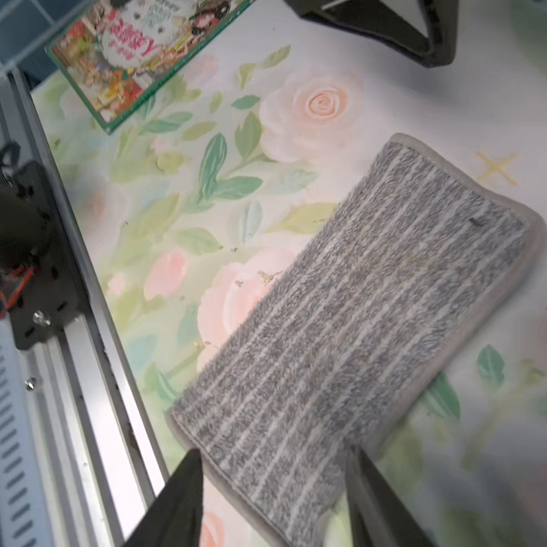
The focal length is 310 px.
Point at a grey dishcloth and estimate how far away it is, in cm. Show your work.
Location: (424, 249)
Edge pixels: (228, 498), (470, 179)
Size in pixels = √((470 − 228)² + (498 − 179)²) = 400 px
Actual size ≈ 24.6 cm
Distance = focal length × actual size ÷ size in pixels = 310 × 24.6 ÷ 400 = 19.1 cm
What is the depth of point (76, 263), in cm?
28.6
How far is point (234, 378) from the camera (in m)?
0.209
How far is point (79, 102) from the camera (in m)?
0.365
